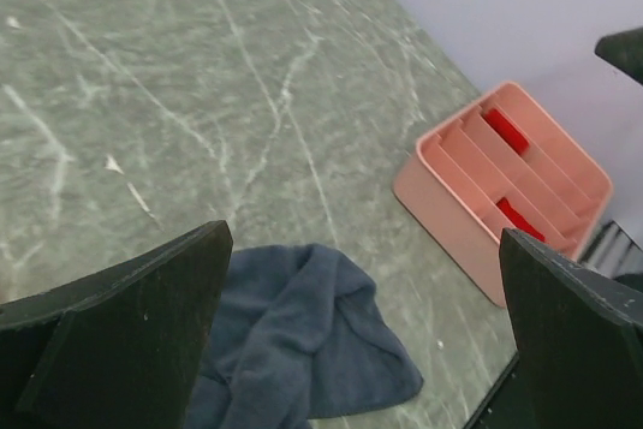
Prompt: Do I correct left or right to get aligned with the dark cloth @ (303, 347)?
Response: Horizontally, the dark cloth @ (303, 347) is offset from the gripper to the left.

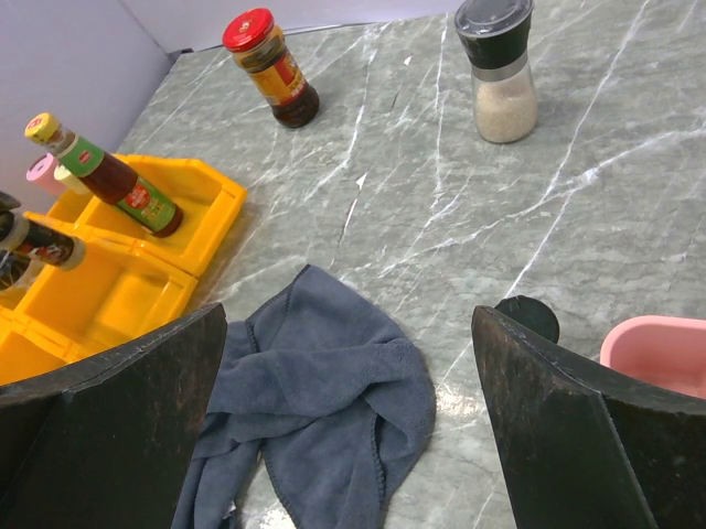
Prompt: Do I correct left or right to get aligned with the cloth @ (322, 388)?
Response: Horizontally, the cloth @ (322, 388) is offset from the gripper to the left.

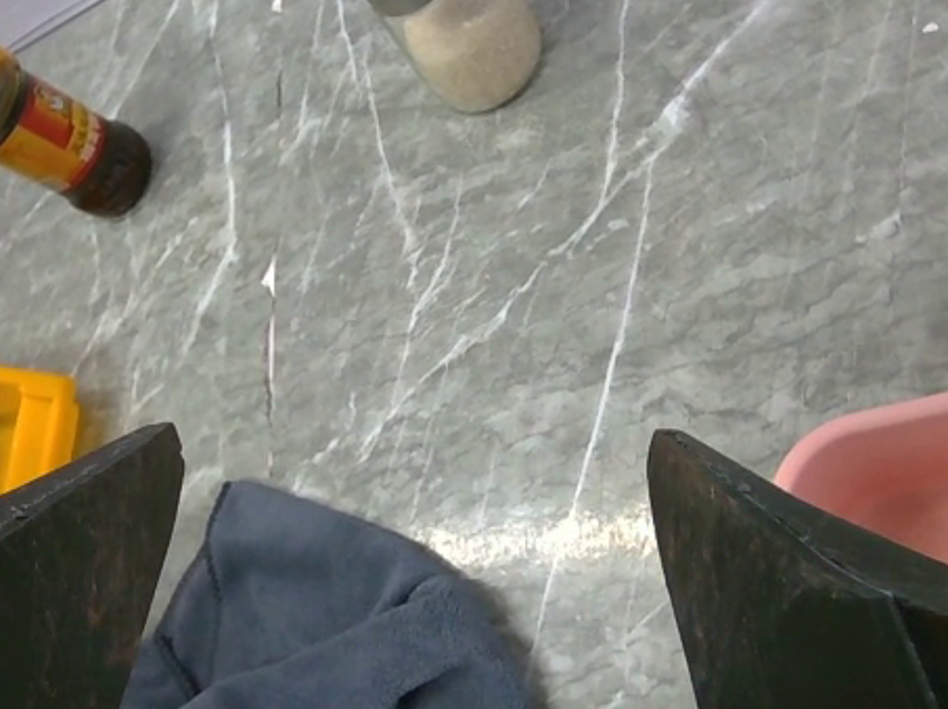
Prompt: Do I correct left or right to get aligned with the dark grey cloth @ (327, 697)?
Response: Horizontally, the dark grey cloth @ (327, 697) is offset from the gripper to the left.

